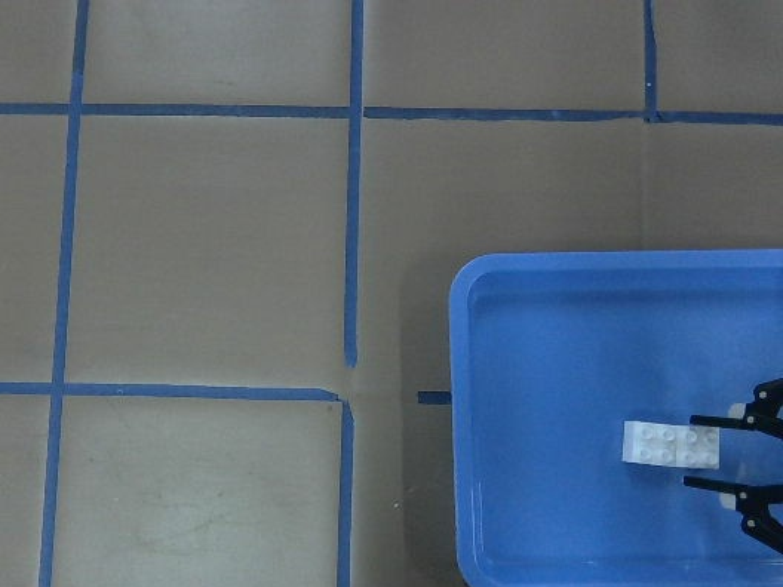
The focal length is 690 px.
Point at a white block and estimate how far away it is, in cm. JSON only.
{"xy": [650, 443], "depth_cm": 52.7}
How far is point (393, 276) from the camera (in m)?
0.569
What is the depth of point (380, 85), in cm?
58.5
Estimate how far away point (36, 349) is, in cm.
57.5
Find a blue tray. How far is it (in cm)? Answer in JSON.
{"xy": [573, 344], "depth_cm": 55.3}
